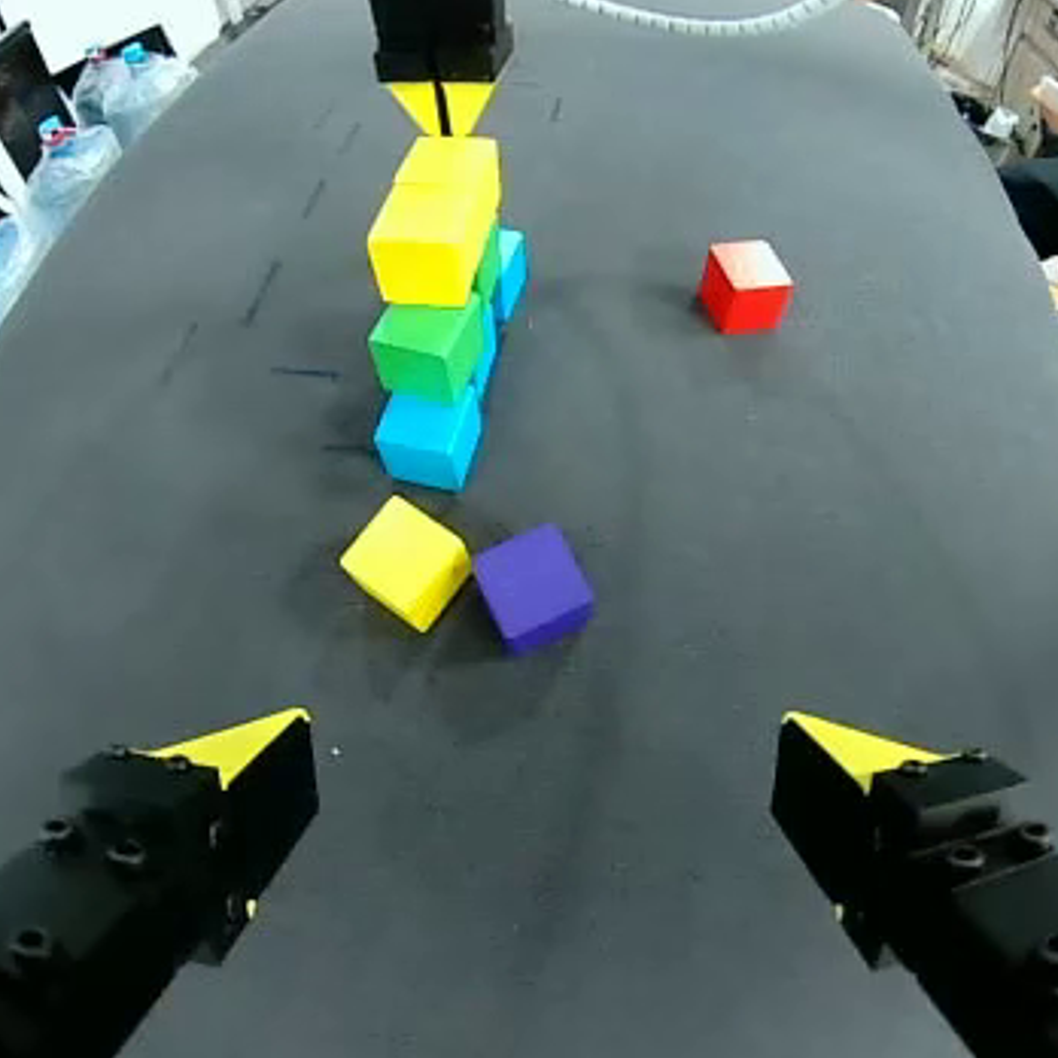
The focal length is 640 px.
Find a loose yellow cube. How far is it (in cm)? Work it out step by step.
Position in the image: (405, 557)
Endpoints: (377, 604), (437, 524)
Size in pixels = sqrt((437 - 377)^2 + (604 - 524)^2) = 100 px
True size ≈ 3.3 cm
Depth = focal length * true size / size in pixels = 640 * 3.3 / 100 = 21.1 cm
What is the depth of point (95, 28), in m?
1.386
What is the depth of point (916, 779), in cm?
6.6
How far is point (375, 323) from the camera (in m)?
0.286
